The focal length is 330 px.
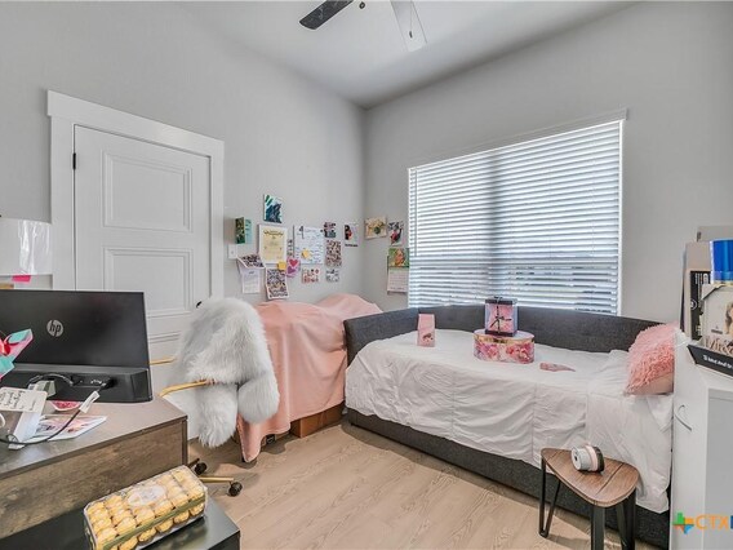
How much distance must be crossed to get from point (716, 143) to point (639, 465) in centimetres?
185

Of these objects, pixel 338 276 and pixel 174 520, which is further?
pixel 338 276

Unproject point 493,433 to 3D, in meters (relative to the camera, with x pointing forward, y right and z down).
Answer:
(1.70, 0.66, 0.82)

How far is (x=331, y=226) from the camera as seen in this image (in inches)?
125

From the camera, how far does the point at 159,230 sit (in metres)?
2.11

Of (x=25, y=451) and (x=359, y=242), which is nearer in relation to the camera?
(x=25, y=451)

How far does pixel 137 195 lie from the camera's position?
2.02 meters

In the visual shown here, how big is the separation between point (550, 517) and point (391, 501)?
0.70 metres

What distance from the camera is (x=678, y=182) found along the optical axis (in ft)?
6.44

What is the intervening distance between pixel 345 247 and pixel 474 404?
79.2 inches

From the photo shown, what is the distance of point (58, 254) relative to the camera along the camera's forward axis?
1742 mm

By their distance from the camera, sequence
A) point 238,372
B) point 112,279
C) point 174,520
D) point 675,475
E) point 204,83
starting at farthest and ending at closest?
point 204,83 > point 112,279 > point 238,372 > point 675,475 > point 174,520

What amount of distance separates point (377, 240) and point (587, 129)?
6.43 ft

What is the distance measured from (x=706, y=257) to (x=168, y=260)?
269cm

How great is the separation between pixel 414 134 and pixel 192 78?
189cm

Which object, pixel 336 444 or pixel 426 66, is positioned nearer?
pixel 336 444

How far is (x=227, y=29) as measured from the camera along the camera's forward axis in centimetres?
235

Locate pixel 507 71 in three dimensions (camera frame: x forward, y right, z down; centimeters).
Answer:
(258, 111, -160)

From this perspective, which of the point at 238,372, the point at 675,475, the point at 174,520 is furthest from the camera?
the point at 238,372

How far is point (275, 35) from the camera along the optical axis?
94.8 inches

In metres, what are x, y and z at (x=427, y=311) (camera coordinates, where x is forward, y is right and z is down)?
(3.00, 0.56, 0.34)

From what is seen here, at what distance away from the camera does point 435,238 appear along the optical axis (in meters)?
3.05

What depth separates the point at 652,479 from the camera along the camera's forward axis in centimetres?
124
